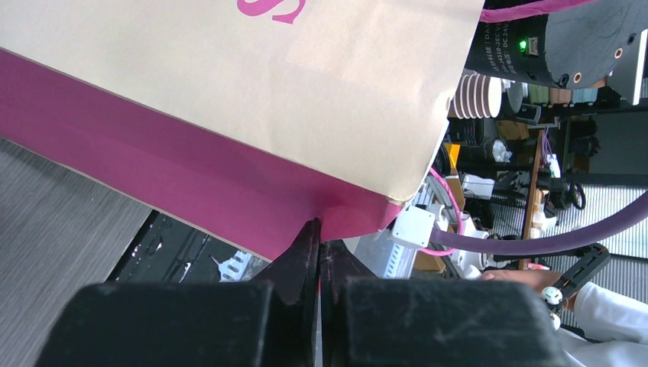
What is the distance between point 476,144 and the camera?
744mm

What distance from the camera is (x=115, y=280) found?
0.287 metres

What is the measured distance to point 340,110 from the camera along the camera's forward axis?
10.9 centimetres

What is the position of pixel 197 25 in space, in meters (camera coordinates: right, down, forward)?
(-0.043, -0.054, 0.111)

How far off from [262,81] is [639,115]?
4.655 meters

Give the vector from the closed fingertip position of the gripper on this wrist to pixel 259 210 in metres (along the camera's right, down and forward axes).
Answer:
(-0.028, -0.006, 0.006)

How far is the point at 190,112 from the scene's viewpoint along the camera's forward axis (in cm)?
11.2

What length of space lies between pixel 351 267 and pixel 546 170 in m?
3.281

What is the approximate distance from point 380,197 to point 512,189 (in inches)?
142.22

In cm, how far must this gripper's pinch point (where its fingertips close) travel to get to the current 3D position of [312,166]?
4.7

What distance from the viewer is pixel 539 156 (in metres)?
2.827

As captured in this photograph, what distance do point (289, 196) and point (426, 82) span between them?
0.065m

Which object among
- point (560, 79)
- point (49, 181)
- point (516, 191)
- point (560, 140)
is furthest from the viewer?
point (560, 140)

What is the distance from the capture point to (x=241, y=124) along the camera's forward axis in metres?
0.112

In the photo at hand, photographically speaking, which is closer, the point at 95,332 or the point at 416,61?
the point at 95,332

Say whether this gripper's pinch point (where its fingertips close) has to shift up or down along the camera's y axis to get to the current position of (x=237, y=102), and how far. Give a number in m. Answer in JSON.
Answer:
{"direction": "up", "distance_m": 0.046}

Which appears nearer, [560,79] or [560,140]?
[560,79]

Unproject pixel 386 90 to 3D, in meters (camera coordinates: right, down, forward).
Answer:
(0.020, -0.031, 0.108)

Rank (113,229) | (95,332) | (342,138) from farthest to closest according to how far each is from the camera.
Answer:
(113,229) → (342,138) → (95,332)

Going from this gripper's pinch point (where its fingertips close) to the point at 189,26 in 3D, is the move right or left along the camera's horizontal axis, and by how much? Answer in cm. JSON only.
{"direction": "left", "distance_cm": 4.3}

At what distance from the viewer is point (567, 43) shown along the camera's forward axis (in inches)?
4.77

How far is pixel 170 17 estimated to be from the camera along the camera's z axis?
0.364 feet

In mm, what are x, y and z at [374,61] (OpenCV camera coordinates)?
(17, -41, 110)

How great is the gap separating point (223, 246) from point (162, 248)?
0.068m

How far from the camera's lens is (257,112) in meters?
0.112

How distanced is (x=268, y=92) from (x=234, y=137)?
1.9cm

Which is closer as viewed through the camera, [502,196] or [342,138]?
[342,138]
